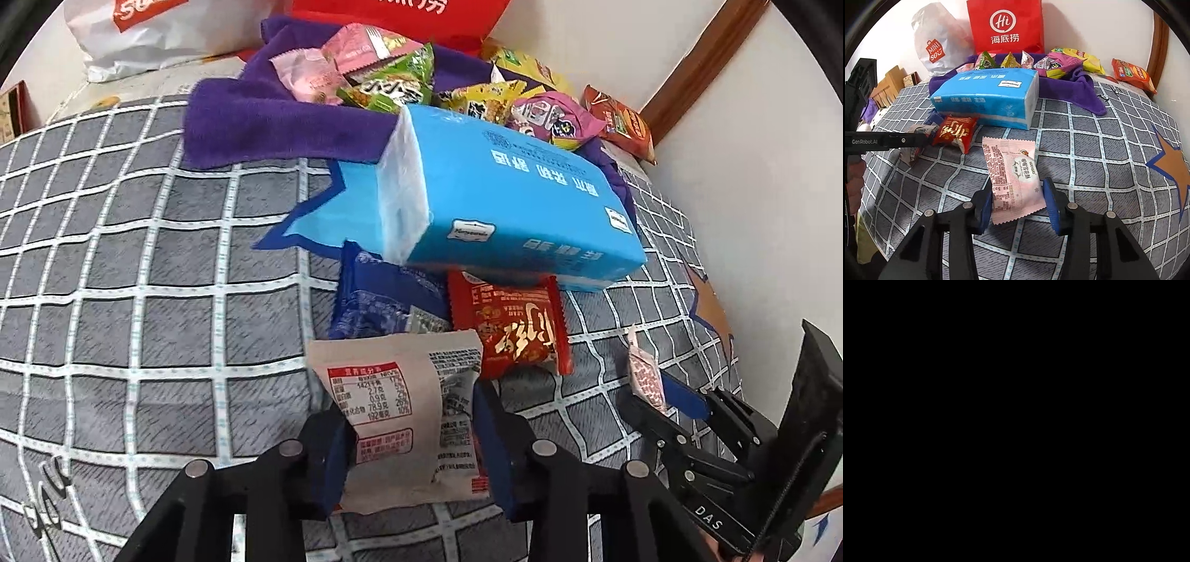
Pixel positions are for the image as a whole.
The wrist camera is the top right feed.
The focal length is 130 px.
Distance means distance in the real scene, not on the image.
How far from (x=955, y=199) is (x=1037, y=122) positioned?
145 millimetres

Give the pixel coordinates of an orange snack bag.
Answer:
[1133, 74]

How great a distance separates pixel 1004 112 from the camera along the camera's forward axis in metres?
0.156

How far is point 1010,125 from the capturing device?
175 mm

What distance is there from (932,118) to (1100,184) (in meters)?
0.257

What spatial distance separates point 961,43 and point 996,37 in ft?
0.449

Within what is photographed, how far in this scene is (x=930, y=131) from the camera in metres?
0.157

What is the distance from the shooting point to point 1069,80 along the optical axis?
243 mm

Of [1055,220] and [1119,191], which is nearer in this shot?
[1055,220]

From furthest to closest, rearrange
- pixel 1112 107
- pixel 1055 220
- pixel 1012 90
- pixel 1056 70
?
pixel 1056 70
pixel 1112 107
pixel 1012 90
pixel 1055 220

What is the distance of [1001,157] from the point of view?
0.113 metres

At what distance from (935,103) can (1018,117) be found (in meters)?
0.135

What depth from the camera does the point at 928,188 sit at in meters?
0.123

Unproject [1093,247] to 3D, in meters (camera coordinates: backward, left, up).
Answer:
(-0.080, -0.065, -0.091)

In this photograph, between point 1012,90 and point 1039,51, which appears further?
point 1039,51

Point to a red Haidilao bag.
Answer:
(1006, 25)

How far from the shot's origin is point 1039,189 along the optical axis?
0.108m

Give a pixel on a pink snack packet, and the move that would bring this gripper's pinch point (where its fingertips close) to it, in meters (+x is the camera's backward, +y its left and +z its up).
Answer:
(1013, 179), offset (0.023, 0.007, 0.010)

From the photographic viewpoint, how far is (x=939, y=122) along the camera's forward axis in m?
0.184

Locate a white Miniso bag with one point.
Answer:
(935,43)

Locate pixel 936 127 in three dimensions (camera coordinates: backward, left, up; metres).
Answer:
(-0.167, 0.125, 0.028)
